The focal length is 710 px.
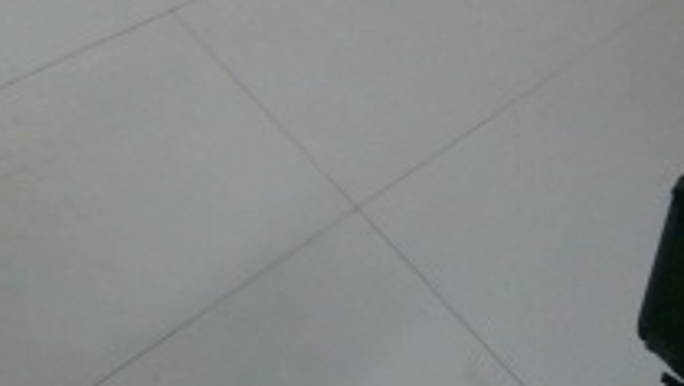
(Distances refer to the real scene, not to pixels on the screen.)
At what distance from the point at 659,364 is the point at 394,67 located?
123 mm

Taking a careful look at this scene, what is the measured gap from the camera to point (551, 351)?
0.204 metres

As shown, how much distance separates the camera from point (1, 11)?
220mm

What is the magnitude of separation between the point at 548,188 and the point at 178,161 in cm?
11.7

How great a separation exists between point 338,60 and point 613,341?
122 millimetres

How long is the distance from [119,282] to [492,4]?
0.175m

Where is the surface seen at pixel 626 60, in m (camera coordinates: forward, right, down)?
(0.279, 0.101, -0.047)

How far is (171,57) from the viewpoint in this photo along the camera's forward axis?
22.7 cm

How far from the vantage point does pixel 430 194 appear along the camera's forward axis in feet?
0.733

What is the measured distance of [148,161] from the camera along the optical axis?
0.204 meters

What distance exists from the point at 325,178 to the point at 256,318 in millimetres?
52

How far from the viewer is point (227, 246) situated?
195mm

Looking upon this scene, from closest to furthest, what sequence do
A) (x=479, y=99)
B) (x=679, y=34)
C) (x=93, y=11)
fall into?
(x=93, y=11) < (x=479, y=99) < (x=679, y=34)

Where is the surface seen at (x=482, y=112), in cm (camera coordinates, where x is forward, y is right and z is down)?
(24.8, 4.5, -2.6)

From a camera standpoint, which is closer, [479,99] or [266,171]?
[266,171]

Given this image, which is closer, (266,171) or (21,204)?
(21,204)

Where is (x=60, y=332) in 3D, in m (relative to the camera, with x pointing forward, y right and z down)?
(0.169, -0.071, 0.035)

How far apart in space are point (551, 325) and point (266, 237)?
8.5 cm

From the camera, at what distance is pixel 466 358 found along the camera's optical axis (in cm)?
19.6

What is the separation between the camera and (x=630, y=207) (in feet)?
0.790

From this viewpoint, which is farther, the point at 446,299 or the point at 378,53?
the point at 378,53

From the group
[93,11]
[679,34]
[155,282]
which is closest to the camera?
[155,282]

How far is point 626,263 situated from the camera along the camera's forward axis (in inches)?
8.97
